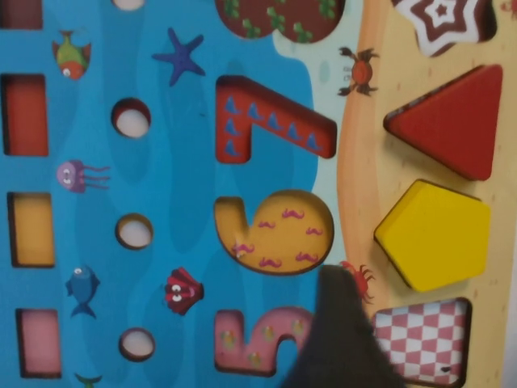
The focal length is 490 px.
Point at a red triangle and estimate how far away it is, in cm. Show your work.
Pixel: (451, 125)
Edges: (401, 112), (496, 123)
Apparent span = √((496 − 401)² + (123 − 112)²) = 96 px
Real span ≈ 2.8 cm
Distance = focal length × real span ÷ apparent span = 490 × 2.8 ÷ 96 = 14.3 cm
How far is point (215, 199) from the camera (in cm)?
15.5
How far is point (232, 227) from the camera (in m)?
0.160
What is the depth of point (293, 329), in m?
0.163
